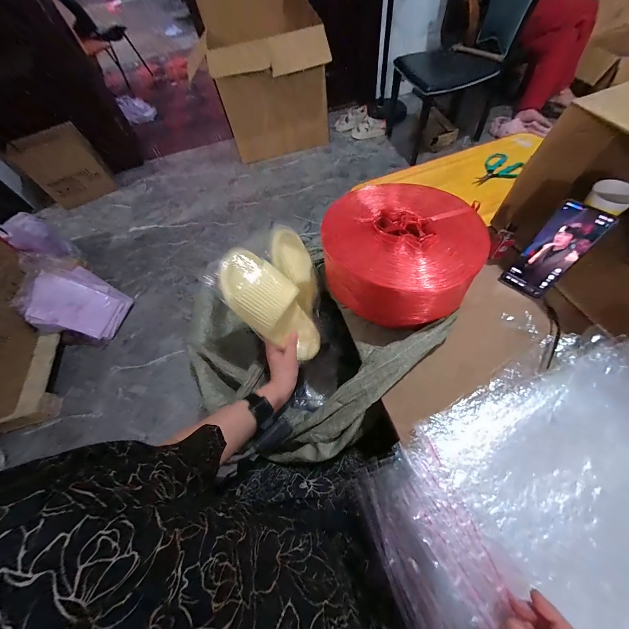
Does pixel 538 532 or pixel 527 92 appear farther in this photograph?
pixel 527 92

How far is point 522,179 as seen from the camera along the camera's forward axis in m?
0.52

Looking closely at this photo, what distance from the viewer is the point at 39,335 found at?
1.18 m

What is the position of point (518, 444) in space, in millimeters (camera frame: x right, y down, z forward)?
(292, 186, 385)

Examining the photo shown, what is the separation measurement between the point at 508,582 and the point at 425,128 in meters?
2.18

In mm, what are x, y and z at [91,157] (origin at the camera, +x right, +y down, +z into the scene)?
(-1417, -998, 1707)

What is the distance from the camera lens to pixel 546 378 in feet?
1.39

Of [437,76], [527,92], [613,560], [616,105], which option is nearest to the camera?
[613,560]

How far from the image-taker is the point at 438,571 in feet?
1.11

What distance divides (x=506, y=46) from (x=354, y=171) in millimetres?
1068

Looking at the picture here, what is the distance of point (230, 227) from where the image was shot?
5.760 ft

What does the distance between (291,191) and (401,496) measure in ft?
6.77

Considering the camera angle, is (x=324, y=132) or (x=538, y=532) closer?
(x=538, y=532)

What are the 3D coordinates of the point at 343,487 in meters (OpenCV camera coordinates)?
(0.052, 0.314, 0.488)

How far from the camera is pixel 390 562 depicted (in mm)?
364

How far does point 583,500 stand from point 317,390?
1.612 ft

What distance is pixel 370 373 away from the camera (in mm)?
458

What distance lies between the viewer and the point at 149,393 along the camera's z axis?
128.9cm

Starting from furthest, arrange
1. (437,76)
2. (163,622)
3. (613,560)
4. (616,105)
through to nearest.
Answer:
1. (437,76)
2. (616,105)
3. (613,560)
4. (163,622)

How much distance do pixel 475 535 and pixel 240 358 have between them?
50.2cm

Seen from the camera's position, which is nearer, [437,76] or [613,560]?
[613,560]

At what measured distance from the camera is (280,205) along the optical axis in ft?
6.09

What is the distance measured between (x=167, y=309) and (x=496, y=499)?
1534 mm
